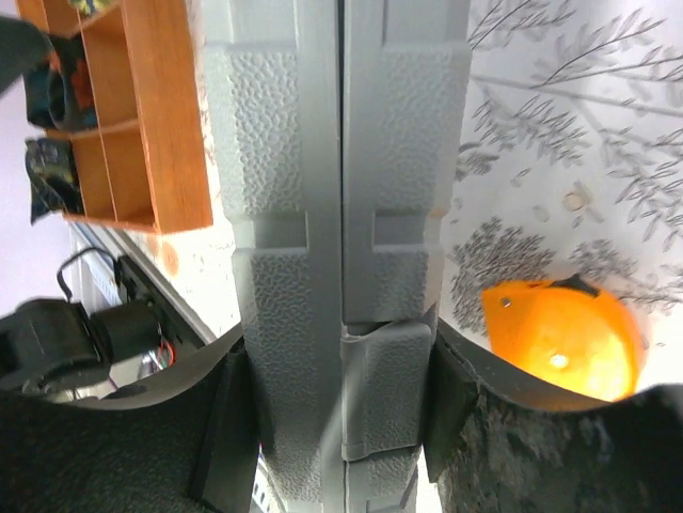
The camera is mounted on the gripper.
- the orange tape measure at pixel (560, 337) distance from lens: 17.2 cm
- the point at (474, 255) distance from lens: 21.0 cm
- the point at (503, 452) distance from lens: 6.5 cm
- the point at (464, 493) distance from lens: 8.6 cm
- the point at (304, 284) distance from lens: 8.4 cm
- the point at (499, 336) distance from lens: 18.9 cm
